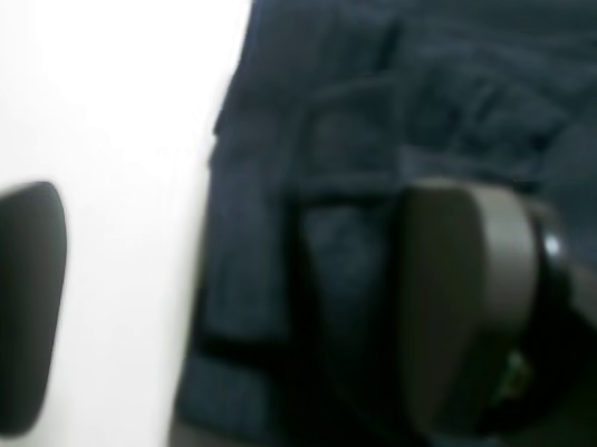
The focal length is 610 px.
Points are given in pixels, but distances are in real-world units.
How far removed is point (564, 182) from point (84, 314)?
12.8 centimetres

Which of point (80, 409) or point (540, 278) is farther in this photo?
point (80, 409)

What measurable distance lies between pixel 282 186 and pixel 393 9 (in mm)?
56

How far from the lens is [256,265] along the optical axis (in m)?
0.143

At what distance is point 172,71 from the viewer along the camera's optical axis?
0.552ft

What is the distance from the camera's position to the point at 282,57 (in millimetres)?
155

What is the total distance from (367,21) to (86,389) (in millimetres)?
117

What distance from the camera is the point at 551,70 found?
0.168 meters

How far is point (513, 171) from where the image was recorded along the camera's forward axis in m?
0.161

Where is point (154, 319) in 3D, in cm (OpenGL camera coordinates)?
(-3.8, -2.5, -15.3)

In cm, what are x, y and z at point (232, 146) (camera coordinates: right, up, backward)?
(-1.7, 1.9, -15.2)

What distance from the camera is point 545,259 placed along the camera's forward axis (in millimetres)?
81

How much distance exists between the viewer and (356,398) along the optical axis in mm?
136

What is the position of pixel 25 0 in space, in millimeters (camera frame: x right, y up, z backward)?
(-79, 64, -172)

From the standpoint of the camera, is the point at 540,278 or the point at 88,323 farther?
the point at 88,323

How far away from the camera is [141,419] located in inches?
5.82

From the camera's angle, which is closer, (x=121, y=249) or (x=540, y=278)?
(x=540, y=278)

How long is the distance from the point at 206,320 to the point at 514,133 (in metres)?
0.090

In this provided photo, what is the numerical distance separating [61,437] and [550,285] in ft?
0.401

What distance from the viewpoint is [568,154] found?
0.537 feet

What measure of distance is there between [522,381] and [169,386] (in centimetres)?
9.3
